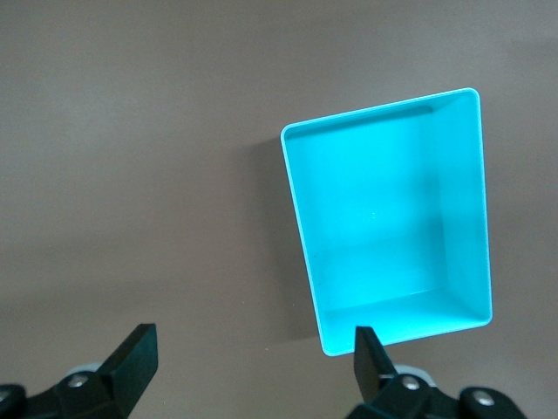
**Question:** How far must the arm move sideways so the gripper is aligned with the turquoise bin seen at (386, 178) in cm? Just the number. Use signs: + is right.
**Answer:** 17.5

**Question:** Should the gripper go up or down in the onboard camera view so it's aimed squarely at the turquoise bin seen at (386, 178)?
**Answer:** up

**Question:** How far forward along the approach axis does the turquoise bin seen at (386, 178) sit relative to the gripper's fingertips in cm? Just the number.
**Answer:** 36.0

